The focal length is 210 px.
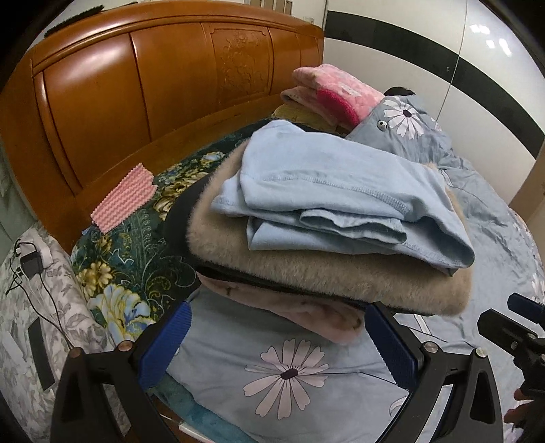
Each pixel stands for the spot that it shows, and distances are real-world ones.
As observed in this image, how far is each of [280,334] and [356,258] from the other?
219 millimetres

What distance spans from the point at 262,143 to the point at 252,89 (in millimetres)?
768

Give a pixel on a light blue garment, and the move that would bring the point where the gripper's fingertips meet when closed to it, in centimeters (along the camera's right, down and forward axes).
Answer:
(333, 191), offset (4.8, -7.1, 2.9)

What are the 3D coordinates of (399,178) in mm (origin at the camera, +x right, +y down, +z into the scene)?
(128, -60, 179)

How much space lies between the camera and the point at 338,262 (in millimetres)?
164

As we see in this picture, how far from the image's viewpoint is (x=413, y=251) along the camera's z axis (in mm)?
139

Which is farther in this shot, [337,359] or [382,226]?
[337,359]

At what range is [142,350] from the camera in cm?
6.1

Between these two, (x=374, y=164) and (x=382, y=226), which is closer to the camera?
(x=382, y=226)

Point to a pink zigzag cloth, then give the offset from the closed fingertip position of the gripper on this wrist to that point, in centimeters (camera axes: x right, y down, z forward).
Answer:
(124, 198), offset (-42.6, -14.6, 34.6)

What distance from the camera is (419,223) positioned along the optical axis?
0.150 metres

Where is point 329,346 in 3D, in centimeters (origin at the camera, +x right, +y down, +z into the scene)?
(9.4, 18.6, 31.2)

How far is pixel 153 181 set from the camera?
56.5 cm

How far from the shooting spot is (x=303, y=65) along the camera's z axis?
3.021 ft

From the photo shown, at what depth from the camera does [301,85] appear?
0.564 m

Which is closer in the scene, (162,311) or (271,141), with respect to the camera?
(271,141)

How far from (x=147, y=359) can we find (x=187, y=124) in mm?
717

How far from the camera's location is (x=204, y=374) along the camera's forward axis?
0.266 m

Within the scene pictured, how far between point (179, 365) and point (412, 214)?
376 mm

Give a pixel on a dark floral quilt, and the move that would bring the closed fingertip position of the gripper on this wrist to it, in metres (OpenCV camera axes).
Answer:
(136, 245), offset (-0.331, -0.013, 0.293)

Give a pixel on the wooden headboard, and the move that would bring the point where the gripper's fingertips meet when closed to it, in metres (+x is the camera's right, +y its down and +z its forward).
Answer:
[136,85], offset (-0.363, -0.434, 0.217)
